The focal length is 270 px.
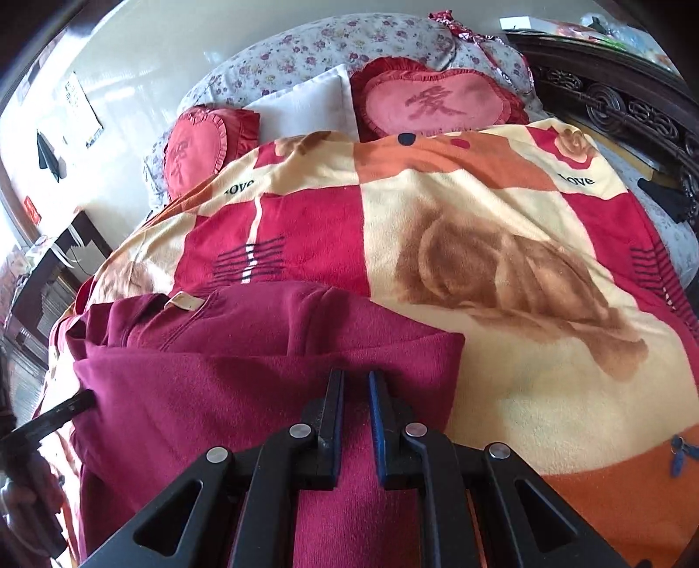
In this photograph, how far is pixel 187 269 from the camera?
0.30 m

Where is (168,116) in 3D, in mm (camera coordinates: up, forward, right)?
(2585, 2258, -2431)

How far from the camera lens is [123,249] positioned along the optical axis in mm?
323

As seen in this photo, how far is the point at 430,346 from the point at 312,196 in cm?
23.7

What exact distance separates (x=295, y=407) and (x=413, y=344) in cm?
5.8

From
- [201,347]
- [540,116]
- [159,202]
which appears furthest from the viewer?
[159,202]

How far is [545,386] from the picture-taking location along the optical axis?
0.363 ft

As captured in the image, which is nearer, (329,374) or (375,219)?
(329,374)

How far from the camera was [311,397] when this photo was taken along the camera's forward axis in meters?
0.11

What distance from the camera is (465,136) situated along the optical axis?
311mm

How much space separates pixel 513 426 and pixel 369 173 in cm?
30.2

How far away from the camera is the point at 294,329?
0.14m

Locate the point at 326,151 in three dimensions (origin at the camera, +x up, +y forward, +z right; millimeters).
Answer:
(233, 349, -36)

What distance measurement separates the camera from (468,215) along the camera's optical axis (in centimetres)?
22.1

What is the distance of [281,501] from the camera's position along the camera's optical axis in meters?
0.05

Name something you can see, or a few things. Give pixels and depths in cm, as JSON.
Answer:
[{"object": "blanket", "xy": [524, 261], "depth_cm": 18.8}]

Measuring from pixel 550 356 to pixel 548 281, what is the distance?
8.9cm

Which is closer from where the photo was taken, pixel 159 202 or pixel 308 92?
pixel 308 92
